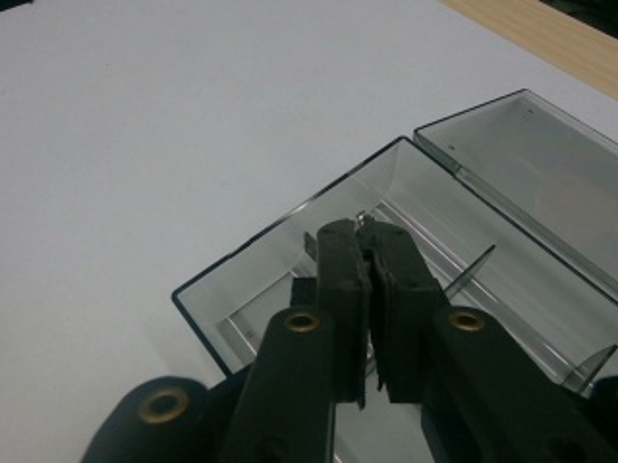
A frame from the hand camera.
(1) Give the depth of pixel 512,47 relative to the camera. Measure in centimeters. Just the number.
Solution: 28.8
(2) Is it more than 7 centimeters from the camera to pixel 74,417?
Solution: yep
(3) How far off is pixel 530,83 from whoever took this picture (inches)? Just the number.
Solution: 10.6
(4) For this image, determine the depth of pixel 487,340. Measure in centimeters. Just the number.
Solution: 6.5
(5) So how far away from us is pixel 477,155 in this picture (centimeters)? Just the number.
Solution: 23.7
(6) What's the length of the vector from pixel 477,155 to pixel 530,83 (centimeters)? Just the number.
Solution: 7.8
